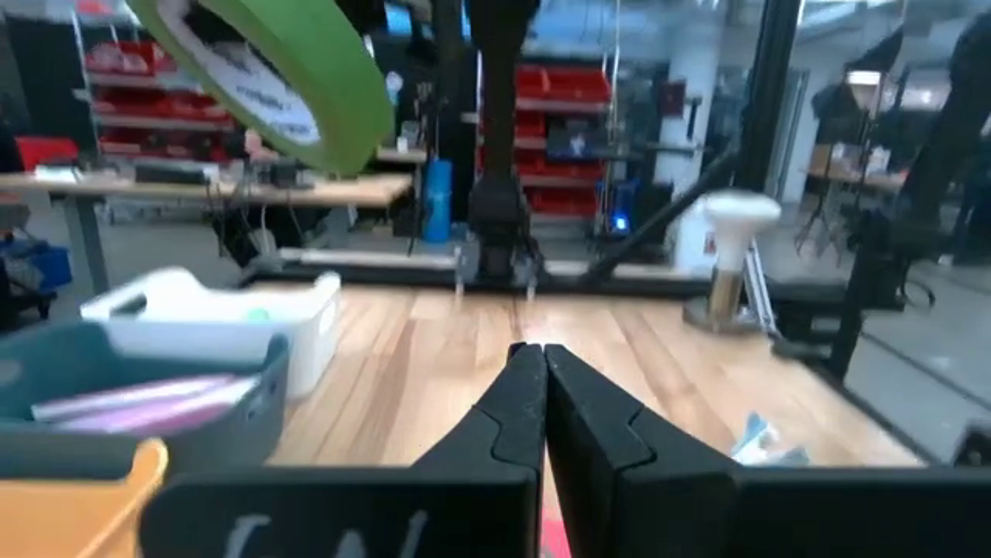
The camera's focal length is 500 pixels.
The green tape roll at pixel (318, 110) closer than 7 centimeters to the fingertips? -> No.
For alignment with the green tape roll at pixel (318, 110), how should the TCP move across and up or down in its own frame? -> Left by 8.2 centimeters, up by 5.2 centimeters.
